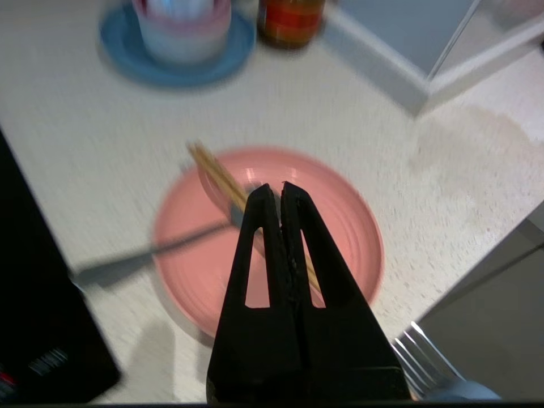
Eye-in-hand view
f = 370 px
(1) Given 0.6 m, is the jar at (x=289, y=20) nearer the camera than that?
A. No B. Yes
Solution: B
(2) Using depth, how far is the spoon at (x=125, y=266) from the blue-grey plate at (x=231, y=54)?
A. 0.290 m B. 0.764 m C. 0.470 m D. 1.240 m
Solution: A
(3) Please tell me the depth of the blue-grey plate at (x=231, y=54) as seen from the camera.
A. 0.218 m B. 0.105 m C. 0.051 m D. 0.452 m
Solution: D
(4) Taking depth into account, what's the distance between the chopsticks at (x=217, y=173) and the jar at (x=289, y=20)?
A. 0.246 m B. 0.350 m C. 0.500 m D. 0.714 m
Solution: A
